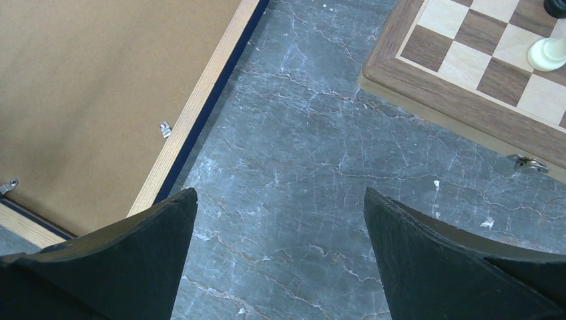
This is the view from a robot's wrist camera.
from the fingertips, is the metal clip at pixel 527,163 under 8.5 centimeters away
No
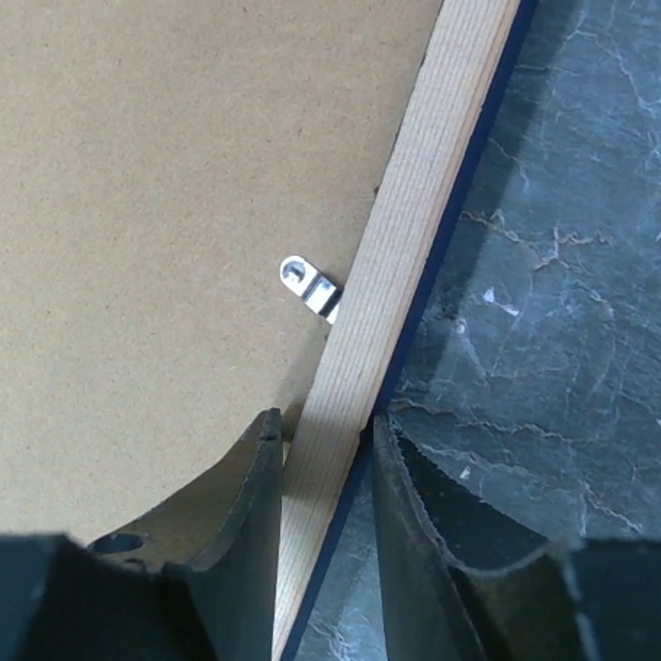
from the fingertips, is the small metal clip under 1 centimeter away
No
